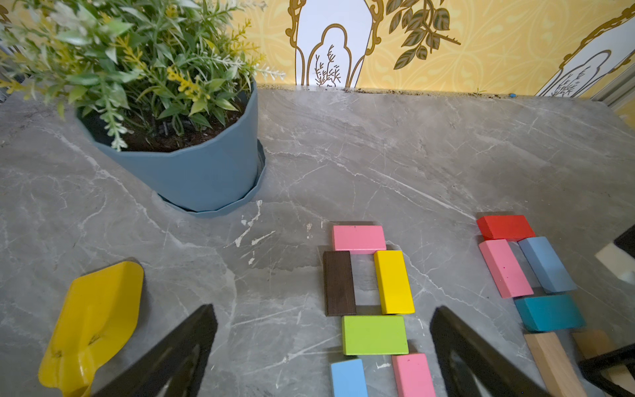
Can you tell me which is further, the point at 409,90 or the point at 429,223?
the point at 409,90

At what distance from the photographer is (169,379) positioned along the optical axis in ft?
0.231

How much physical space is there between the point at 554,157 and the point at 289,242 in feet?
1.554

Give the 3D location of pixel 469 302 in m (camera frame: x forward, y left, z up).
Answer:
(0.248, -0.168, -0.116)

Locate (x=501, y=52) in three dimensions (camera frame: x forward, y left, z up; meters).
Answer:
(0.429, -0.353, 0.251)

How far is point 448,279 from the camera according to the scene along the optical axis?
25.8 centimetres

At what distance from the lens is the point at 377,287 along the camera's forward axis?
9.61 inches

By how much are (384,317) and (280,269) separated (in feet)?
0.375

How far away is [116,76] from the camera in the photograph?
0.135m

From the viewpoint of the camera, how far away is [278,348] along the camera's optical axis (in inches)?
8.19

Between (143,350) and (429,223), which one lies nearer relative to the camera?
(143,350)

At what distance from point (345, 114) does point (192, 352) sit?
366 millimetres

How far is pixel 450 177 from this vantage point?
336 mm

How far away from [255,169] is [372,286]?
0.596 feet

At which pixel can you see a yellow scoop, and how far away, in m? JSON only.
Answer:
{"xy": [92, 323], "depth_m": 0.182}

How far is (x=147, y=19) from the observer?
0.434 feet

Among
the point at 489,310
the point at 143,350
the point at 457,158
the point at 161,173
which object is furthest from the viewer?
the point at 457,158

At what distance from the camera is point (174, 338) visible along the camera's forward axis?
0.073m
